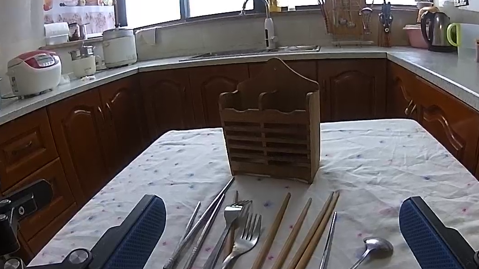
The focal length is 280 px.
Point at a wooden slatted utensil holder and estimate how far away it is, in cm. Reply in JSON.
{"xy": [271, 118], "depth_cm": 40.9}
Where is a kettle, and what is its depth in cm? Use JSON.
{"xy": [435, 22], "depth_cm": 130.0}
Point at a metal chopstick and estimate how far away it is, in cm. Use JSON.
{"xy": [329, 240], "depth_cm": 29.2}
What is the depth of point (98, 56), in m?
1.683
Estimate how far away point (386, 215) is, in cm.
32.4
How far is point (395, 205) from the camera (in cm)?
33.9
